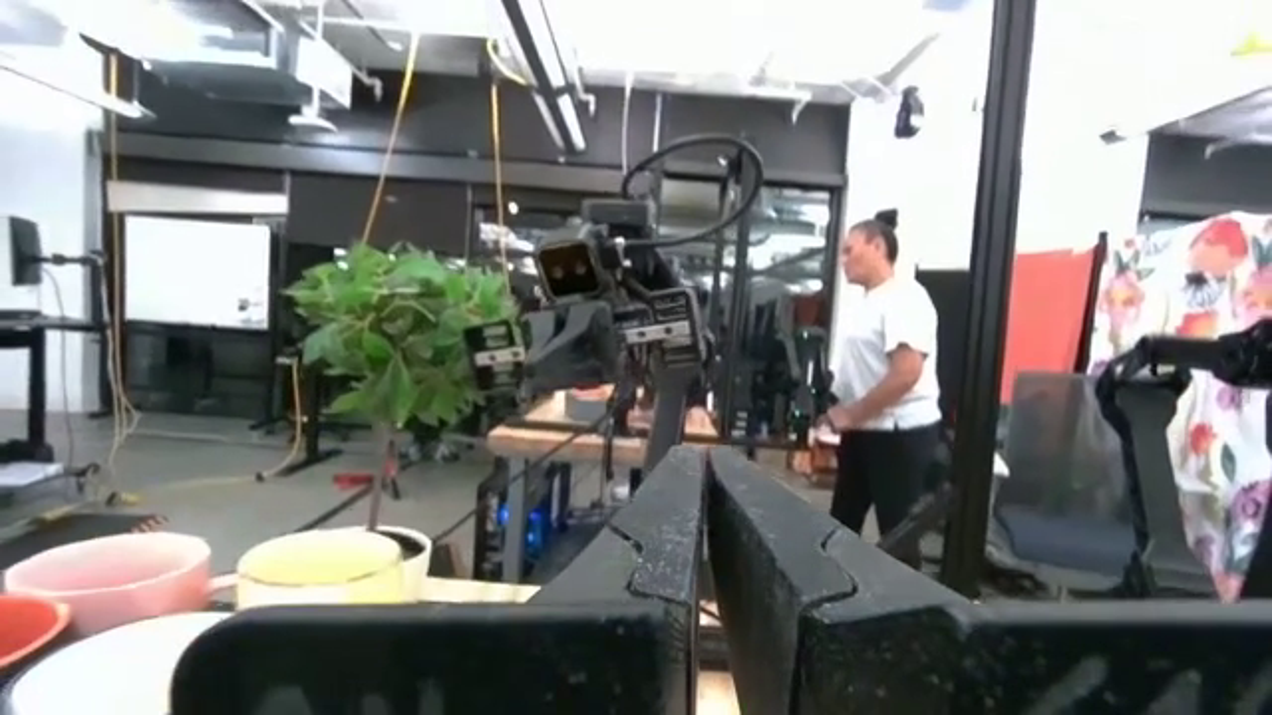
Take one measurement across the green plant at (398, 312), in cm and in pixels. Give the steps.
True size ≈ 16.7 cm
Edge pixels: (367, 417), (416, 252)
Size in pixels = sqrt((416 - 367)^2 + (417 - 252)^2) = 172 px
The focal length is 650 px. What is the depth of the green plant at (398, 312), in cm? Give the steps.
Distance from the camera = focal length * true size / size in pixels = 650 * 16.7 / 172 = 63.1 cm
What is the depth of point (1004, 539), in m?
2.64
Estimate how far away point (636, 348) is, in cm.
48.9
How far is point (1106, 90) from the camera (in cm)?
350.5
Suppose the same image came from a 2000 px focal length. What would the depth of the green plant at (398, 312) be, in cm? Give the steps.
Distance from the camera = focal length * true size / size in pixels = 2000 * 16.7 / 172 = 194.2 cm
